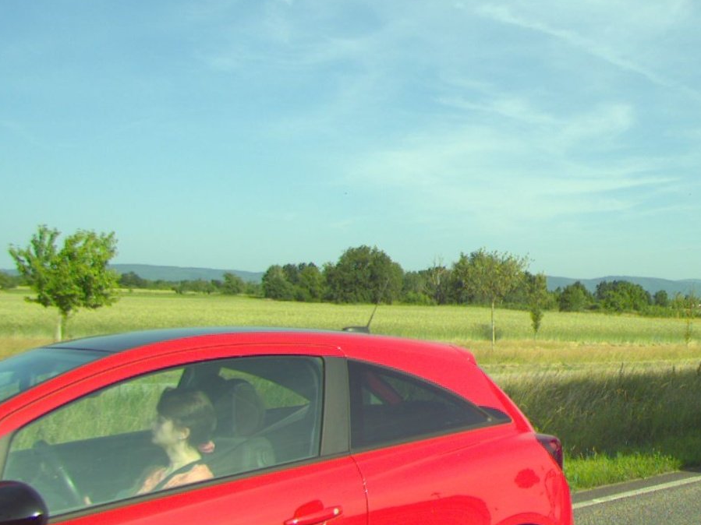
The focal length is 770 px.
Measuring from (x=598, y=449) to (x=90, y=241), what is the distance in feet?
66.5

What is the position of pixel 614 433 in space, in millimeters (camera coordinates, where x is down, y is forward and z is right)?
(2299, 10257, 3678)

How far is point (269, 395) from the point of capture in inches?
115

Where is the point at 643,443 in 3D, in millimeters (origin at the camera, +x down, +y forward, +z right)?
(2343, 9819, 3943)

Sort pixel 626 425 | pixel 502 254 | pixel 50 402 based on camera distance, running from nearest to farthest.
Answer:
pixel 50 402, pixel 626 425, pixel 502 254

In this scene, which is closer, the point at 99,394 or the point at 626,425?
the point at 99,394

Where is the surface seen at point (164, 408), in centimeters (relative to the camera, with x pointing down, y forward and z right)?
(51, 290, -65)

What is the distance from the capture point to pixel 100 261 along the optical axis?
87.6 ft

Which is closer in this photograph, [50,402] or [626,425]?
[50,402]

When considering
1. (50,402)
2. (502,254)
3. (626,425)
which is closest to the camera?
(50,402)

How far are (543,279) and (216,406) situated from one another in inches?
1858

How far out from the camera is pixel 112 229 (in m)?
27.2

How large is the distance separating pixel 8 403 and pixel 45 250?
26048 millimetres

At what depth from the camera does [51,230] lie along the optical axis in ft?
90.2

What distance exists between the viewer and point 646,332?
5681 cm

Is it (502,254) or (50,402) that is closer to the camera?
(50,402)

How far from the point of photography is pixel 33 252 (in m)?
27.1

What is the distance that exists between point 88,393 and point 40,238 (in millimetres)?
25959

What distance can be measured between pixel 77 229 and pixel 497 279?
15785 mm

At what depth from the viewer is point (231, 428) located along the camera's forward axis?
3.96 meters

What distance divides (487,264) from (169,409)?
100ft

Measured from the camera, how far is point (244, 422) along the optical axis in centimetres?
403

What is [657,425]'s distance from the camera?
10989mm
